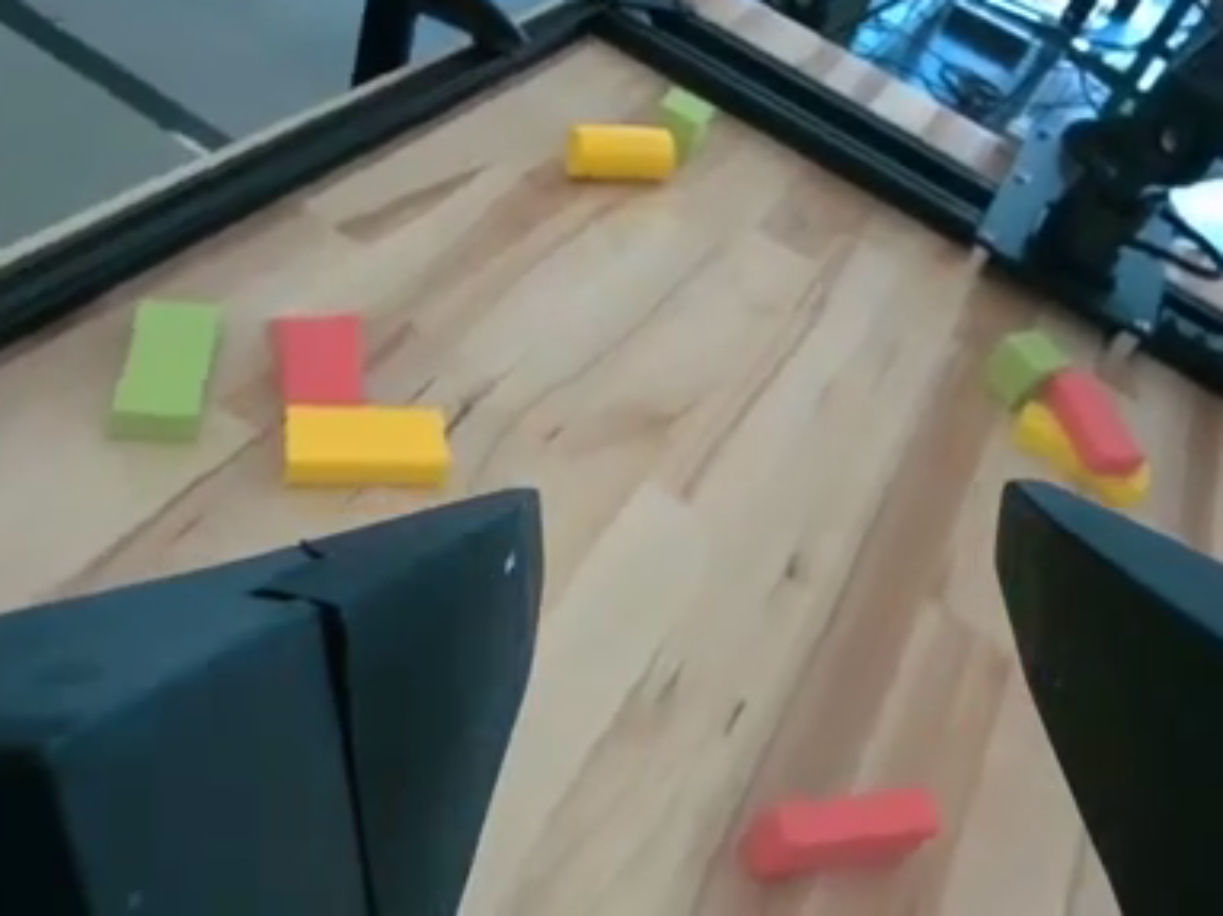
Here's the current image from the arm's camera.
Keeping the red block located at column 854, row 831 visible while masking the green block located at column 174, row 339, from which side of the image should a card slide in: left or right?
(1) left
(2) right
(1) left
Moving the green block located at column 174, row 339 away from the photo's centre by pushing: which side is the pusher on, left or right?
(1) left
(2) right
(2) right
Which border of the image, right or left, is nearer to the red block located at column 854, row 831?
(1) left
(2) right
(2) right
